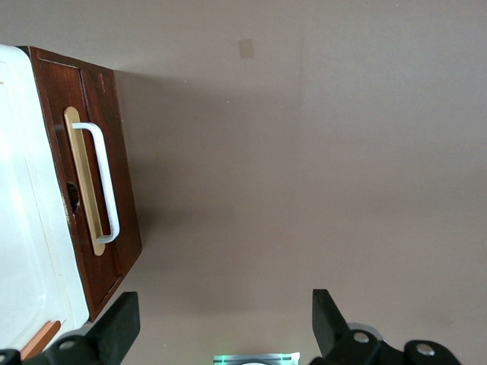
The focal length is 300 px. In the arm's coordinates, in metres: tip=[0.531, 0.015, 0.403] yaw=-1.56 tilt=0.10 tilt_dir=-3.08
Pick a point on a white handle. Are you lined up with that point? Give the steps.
White handle: pixel (100, 150)
Going straight down, the gripper lands at: (236, 157)
Gap right in the image ≈ -0.177 m
Gap up in the image ≈ 0.039 m
Image right, in the arm's axes = (cos(yaw), sin(yaw)) = (cos(-1.56), sin(-1.56)) = (0.011, -1.000)
Image up, in the arm's axes = (-sin(yaw), cos(yaw)) = (1.000, 0.011)
Move = gap right × image right + gap up × image up = -0.177 × (0.011, -1.000) + 0.039 × (1.000, 0.011) = (0.037, 0.177) m
New position = tip + move = (0.531, 0.015) + (0.037, 0.177) = (0.568, 0.192) m
Length of the move = √(0.037² + 0.177²) = 0.181 m
Lined up (within 0.02 m)? 0.181 ≥ 0.02, so no
